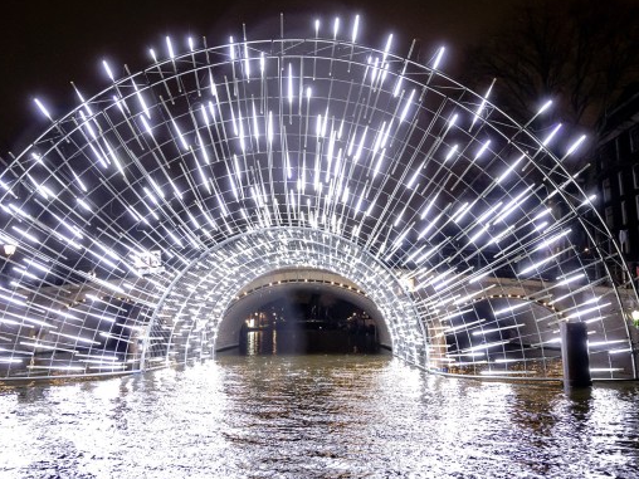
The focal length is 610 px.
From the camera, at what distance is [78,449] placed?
646cm

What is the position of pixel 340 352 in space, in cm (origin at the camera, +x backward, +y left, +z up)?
(-3230, -109, -604)

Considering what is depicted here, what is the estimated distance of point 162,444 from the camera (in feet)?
22.2

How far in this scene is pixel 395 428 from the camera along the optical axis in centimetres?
806

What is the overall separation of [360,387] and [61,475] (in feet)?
30.1

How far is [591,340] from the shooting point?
26006 millimetres

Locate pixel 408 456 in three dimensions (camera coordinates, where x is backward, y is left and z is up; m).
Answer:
(-6.19, -0.90, -2.22)

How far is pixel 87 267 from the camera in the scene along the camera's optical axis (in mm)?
36090

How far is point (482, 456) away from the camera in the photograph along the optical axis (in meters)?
6.20

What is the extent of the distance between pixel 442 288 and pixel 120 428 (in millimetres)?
19801

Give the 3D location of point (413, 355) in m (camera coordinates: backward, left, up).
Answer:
(-22.50, -3.46, -4.29)

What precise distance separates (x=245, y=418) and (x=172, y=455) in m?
2.83

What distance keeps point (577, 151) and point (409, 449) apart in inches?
1029

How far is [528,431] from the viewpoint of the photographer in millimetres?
7631

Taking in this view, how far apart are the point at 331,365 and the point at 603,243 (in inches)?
903

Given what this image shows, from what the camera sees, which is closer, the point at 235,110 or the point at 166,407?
the point at 166,407

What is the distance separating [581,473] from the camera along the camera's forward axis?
5492 mm

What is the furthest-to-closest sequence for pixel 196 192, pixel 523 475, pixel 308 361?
1. pixel 308 361
2. pixel 196 192
3. pixel 523 475

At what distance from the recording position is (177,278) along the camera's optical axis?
18004 mm

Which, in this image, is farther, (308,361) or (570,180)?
(308,361)

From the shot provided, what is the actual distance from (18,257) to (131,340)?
2579cm

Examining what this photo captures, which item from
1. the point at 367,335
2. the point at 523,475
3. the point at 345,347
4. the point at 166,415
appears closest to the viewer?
the point at 523,475

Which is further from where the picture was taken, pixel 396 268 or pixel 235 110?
pixel 396 268
